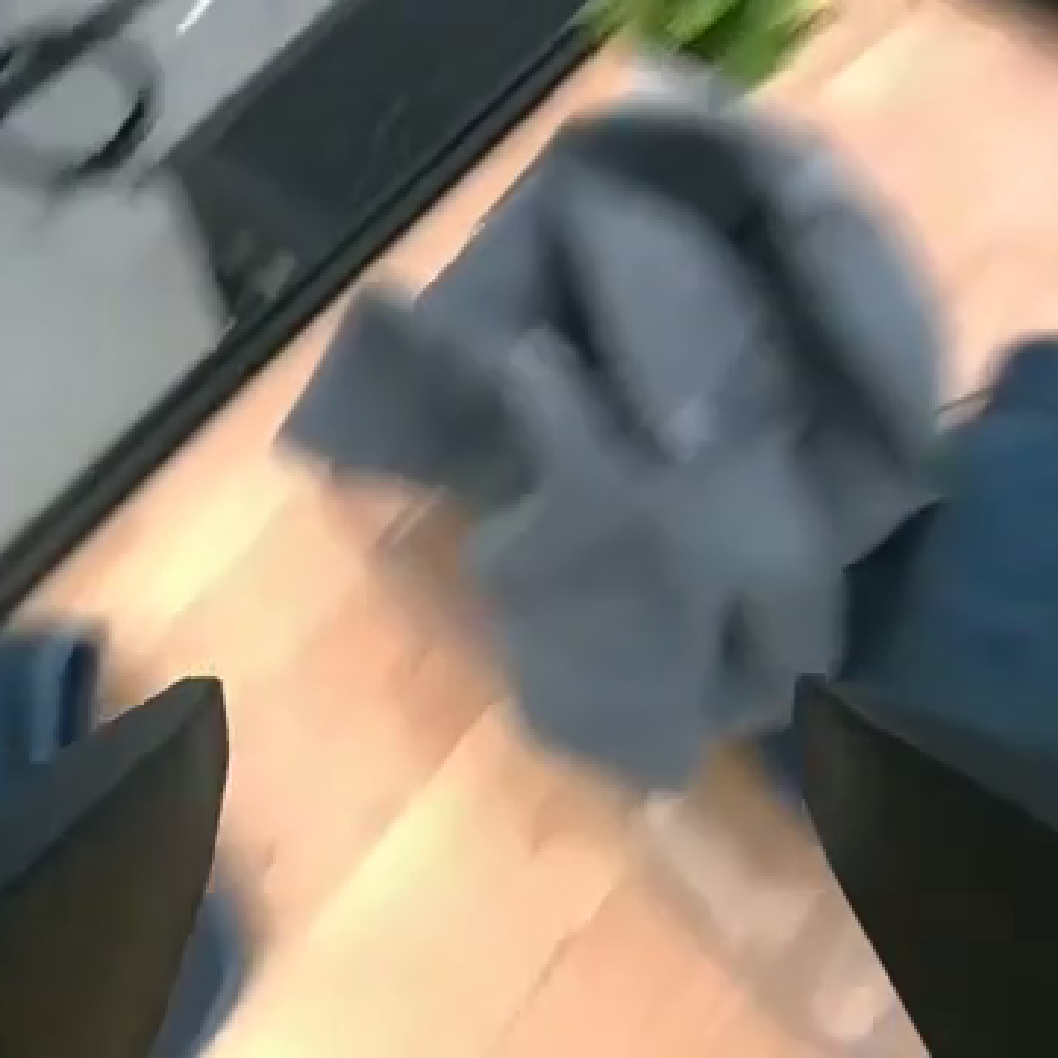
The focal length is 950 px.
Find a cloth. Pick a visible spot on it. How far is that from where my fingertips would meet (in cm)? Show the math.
Where the fingertips would meet: pixel (498, 705), depth ~ 11.0 cm
Cloth: pixel (648, 383), depth ~ 30.0 cm
Forward = object depth - fingertip depth = 30.0 - 11.0 = 19.0 cm
Right of the fingertips ~ 6.5 cm
Down from the fingertips ~ -6.8 cm
Distance = sqrt(forward**2 + right**2 + down**2) = sqrt(19.0**2 + 6.5**2 + (-6.8)**2) = 21.2 cm
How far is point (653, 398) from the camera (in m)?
0.300
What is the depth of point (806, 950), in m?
0.416
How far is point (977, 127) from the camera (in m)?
0.581
